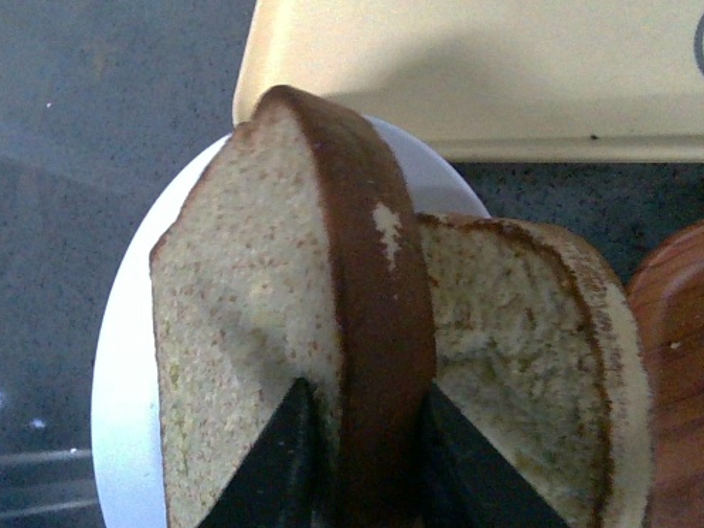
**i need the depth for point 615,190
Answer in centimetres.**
17.1 cm

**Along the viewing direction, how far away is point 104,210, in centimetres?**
34.5 cm

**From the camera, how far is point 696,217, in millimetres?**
157 mm

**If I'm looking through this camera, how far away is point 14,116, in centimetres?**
45.5 cm

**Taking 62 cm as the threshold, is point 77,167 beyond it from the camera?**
No

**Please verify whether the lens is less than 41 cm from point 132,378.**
Yes

